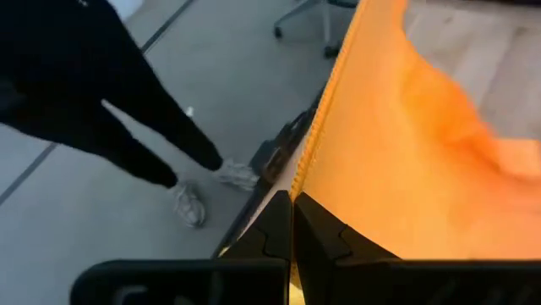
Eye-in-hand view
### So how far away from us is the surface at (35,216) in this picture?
154.4 centimetres.

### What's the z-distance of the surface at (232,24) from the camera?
191.2 centimetres.

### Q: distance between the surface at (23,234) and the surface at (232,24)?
180.4 centimetres.

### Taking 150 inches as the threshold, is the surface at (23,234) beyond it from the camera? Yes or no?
No.

